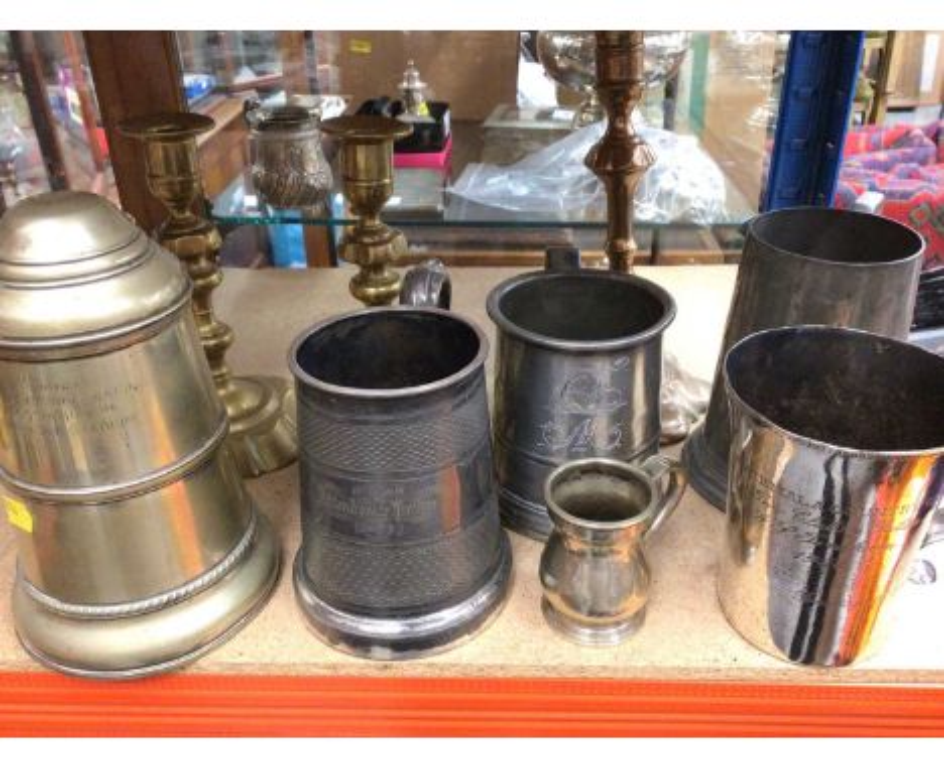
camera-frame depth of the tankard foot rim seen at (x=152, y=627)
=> Maybe 52.8 cm.
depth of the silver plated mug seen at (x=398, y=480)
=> Maybe 50.4 cm.
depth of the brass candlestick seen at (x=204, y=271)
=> Maybe 60.2 cm.
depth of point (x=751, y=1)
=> Maybe 45.3 cm.
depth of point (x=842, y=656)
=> Maybe 52.5 cm.
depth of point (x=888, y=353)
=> Maybe 53.6 cm.
